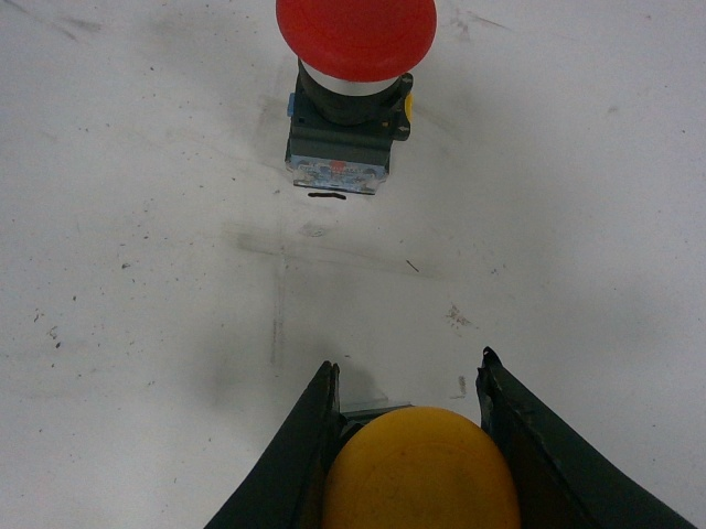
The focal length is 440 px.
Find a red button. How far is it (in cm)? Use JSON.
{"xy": [359, 41], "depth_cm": 10.1}
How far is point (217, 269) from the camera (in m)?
0.158
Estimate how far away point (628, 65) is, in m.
0.201
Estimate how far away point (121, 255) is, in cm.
15.5
